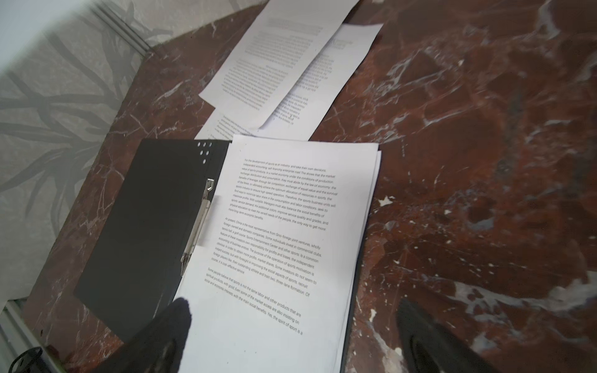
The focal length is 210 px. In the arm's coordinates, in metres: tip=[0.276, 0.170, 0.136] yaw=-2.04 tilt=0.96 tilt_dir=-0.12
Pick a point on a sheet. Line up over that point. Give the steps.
Sheet: at (266, 288)
Spot straight below the gripper: (347, 296)
Offset right in the picture ≈ -0.089 m
Offset up in the picture ≈ 0.008 m
Picture right, in the arm's axes = (cos(yaw), sin(yaw)) = (cos(-2.04), sin(-2.04)) = (-0.452, -0.892)
Picture up, in the arm's axes = (-sin(yaw), cos(yaw)) = (0.892, -0.452)
Move = offset right * picture right + offset up * picture up = -0.089 * (-0.452, -0.892) + 0.008 * (0.892, -0.452) = (0.047, 0.076) m
Target = tip + move = (0.276, 0.170) + (0.047, 0.076) = (0.323, 0.246) m
Length of the move = sqrt(0.047^2 + 0.076^2) = 0.089 m
Lined up before the move (within 0.02 m)? 0.089 >= 0.02, so no
